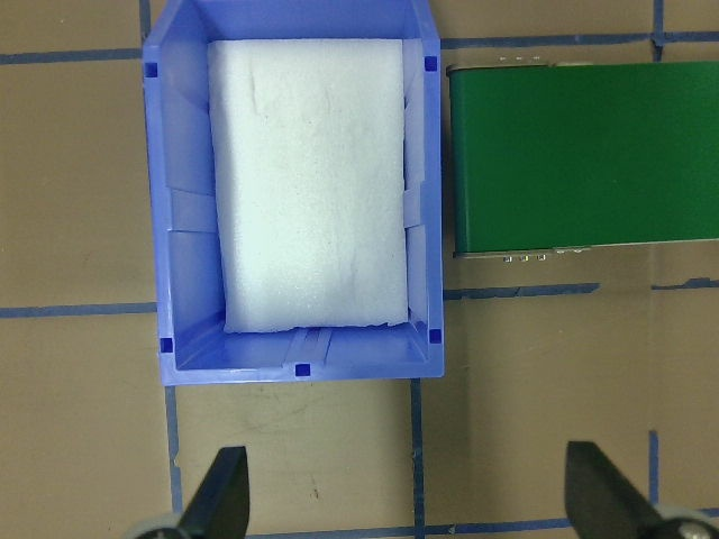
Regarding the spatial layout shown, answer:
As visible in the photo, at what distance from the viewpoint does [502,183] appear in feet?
1.42

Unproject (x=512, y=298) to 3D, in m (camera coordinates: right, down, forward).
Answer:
(0.148, 0.026, 0.513)

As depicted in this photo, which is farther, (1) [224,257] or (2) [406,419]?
(2) [406,419]

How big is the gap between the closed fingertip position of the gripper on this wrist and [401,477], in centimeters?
39.4

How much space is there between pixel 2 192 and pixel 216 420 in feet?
0.98

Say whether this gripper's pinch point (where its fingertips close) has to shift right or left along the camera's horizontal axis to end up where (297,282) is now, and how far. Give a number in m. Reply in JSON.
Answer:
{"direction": "left", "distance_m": 0.072}

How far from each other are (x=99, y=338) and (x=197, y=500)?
1.460ft

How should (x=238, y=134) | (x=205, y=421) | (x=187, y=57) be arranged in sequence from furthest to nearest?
(x=205, y=421)
(x=238, y=134)
(x=187, y=57)

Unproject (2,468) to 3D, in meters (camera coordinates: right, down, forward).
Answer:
(-0.356, 0.195, 0.512)

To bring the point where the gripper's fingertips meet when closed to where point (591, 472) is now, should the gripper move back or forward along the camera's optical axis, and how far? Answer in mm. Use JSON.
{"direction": "back", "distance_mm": 31}

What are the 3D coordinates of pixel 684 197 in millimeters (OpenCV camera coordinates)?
(272, -63, 439)

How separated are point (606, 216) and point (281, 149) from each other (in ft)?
0.93

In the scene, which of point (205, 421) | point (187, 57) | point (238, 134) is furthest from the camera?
point (205, 421)

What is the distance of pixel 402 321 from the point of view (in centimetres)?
47.8

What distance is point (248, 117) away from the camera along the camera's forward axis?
18.18 inches

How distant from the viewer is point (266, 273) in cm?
47.0

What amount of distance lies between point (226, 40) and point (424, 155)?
222 millimetres

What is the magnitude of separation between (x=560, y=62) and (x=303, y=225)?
29.0 cm

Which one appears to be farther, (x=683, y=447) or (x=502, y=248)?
(x=683, y=447)

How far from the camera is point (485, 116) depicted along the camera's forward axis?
16.80 inches

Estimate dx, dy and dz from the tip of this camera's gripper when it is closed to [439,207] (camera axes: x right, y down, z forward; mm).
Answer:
(42, -103, 209)

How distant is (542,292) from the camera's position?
51.4 cm

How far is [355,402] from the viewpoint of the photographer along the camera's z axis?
0.52 metres

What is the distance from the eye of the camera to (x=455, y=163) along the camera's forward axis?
43.8 centimetres

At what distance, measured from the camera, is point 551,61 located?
49.7 cm

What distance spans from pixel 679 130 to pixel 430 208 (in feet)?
0.78

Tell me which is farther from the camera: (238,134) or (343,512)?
(343,512)
